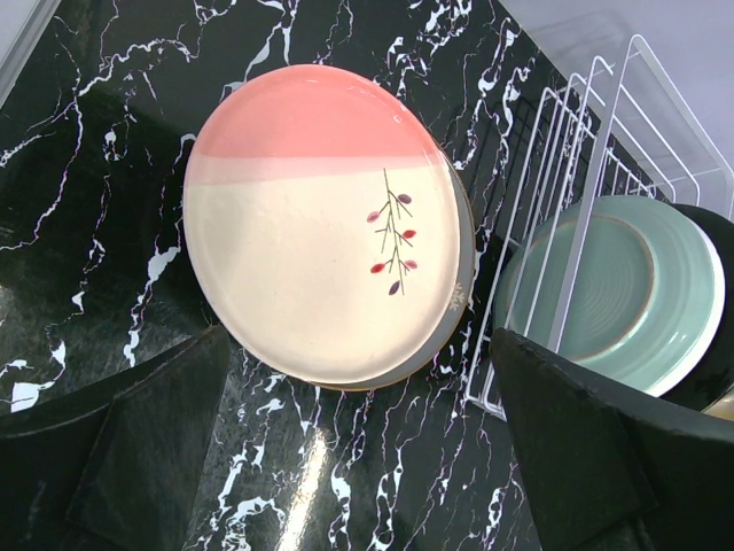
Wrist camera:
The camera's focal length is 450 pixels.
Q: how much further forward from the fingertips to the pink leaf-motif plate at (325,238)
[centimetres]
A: ~12.9 centimetres.
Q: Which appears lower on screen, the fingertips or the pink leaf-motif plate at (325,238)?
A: The fingertips.
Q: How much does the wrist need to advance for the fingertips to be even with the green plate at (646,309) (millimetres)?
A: ~118 millimetres.
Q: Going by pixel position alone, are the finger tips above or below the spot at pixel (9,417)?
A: Above.
